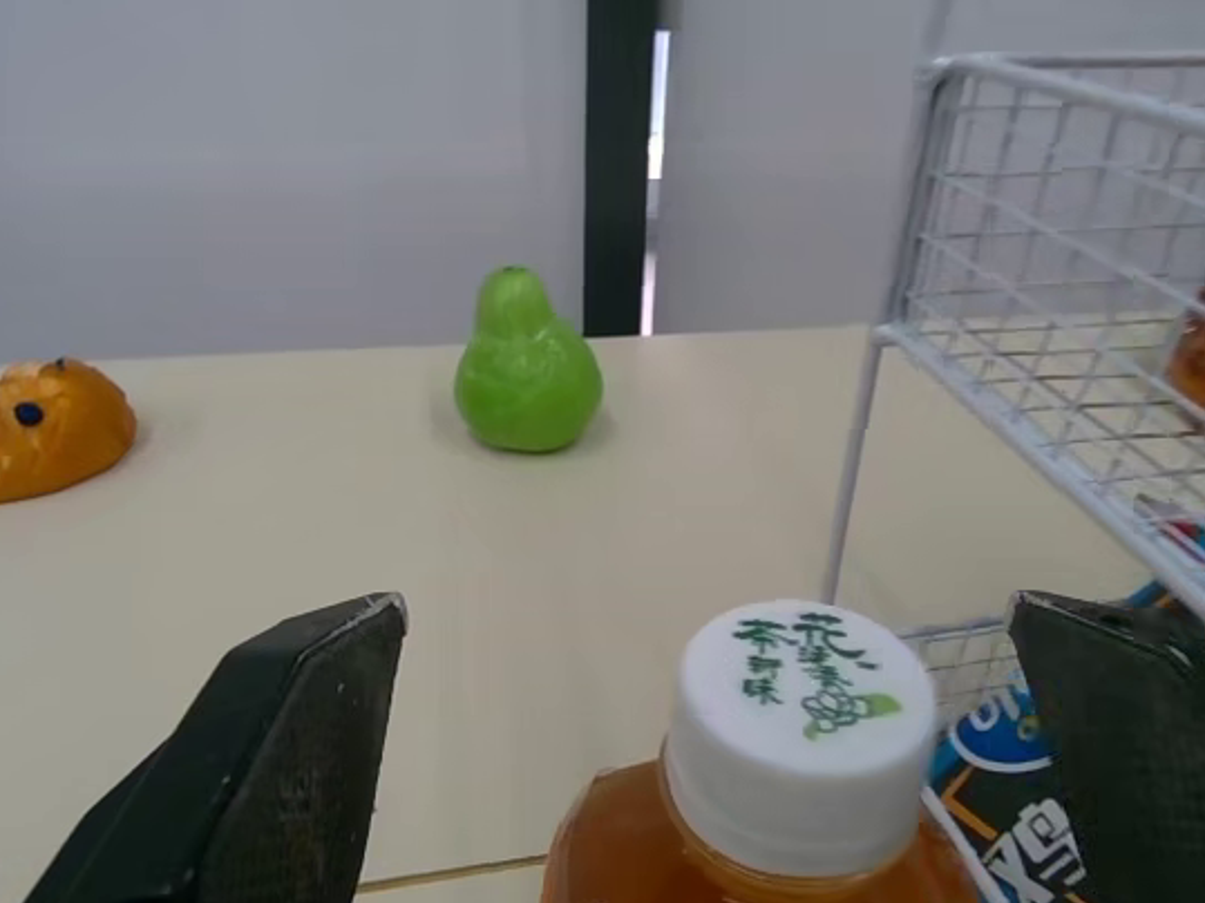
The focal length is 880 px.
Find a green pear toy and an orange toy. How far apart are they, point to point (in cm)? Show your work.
Green pear toy: at (526, 381), depth ≈ 42.0 cm
Orange toy: at (39, 430), depth ≈ 38.8 cm
Difference across the image ≈ 21.6 cm
Depth difference = 42.0 - 38.8 = 3.2 cm
Straight-line distance = √(difference across the image² + depth difference²) = √(21.6² + 3.2²) = 21.8 cm
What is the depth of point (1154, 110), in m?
0.139
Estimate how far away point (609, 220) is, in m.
0.692
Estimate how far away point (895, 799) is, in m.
0.090
